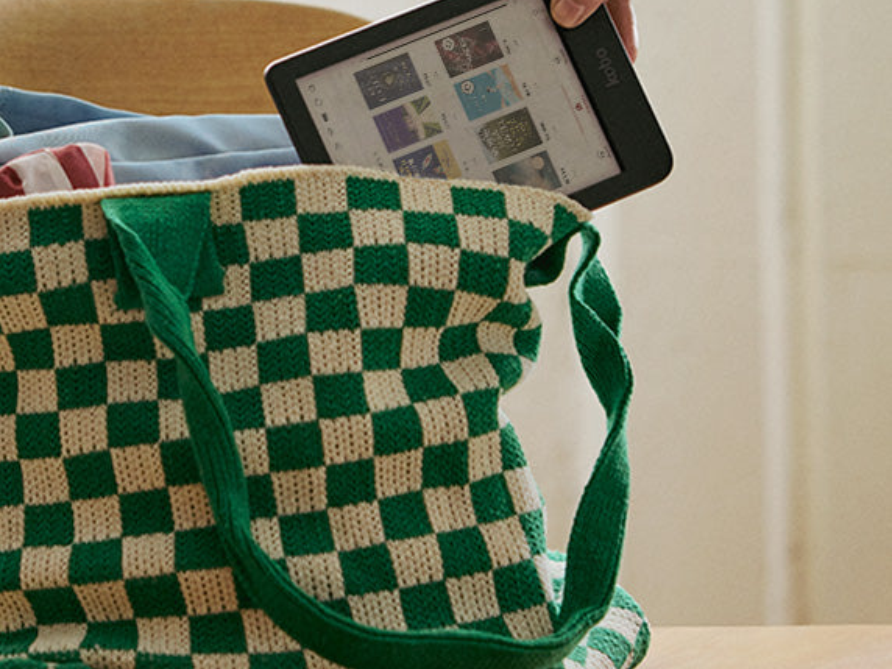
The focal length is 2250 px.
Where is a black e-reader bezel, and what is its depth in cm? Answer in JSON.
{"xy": [468, 7], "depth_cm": 111.2}
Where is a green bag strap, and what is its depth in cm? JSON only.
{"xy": [233, 492], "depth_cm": 95.8}
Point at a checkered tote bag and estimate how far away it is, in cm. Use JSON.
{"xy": [237, 460], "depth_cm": 96.4}
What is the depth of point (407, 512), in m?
1.01
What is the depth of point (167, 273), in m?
1.00
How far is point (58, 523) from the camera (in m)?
1.01
